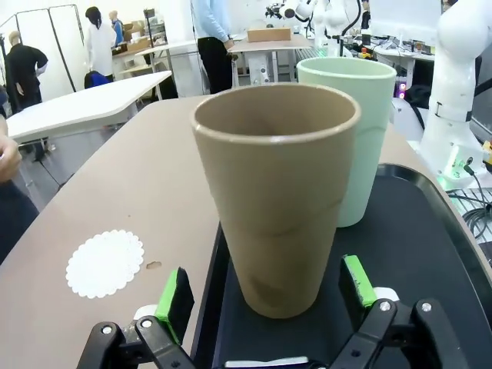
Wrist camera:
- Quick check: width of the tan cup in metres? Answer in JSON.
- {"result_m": 0.069}
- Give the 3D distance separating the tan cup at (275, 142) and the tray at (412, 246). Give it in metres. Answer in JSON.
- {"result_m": 0.227}
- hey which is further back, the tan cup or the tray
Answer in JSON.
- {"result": "tray"}
